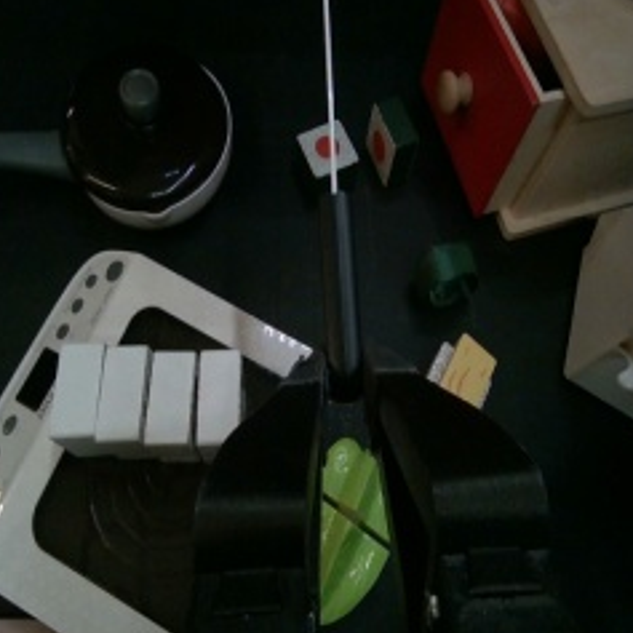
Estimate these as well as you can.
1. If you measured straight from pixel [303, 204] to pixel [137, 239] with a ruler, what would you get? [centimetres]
11.1
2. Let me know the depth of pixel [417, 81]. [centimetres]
35.3
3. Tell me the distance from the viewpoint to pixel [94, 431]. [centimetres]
19.2
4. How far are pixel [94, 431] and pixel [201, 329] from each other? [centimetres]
7.2
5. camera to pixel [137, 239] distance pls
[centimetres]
27.1
